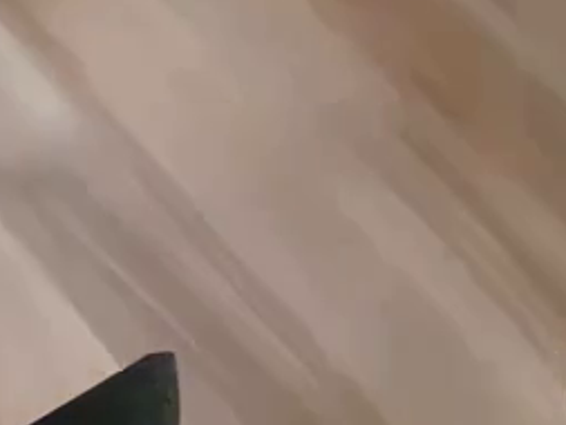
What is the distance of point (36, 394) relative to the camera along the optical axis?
242 mm

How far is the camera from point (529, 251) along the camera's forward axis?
22.0cm

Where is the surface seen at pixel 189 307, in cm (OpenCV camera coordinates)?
(-3.0, 3.1, 23.8)

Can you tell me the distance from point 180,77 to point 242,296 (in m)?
0.083

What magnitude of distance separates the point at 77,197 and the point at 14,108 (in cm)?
4.5

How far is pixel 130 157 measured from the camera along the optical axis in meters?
0.258

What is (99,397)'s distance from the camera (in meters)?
0.088

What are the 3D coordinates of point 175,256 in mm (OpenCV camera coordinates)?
(-35, 15, 244)

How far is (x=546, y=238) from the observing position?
0.723 ft

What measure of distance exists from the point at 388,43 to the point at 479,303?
0.307 ft

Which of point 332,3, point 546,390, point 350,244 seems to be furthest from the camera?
point 332,3

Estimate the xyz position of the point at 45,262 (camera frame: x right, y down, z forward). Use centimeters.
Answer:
(-8.2, 1.8, 25.4)

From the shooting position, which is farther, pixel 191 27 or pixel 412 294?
pixel 191 27

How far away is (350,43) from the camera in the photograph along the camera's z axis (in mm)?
253

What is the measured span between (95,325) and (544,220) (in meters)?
0.150

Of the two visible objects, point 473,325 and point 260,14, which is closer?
point 473,325

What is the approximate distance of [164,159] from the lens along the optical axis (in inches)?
10.05

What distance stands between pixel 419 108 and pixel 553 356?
0.296 feet

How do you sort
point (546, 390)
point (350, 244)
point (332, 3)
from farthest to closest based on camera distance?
point (332, 3) → point (350, 244) → point (546, 390)

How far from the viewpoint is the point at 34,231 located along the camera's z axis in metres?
0.259

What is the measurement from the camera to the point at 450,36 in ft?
0.807

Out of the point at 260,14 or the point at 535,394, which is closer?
the point at 535,394

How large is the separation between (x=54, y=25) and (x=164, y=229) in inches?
3.69
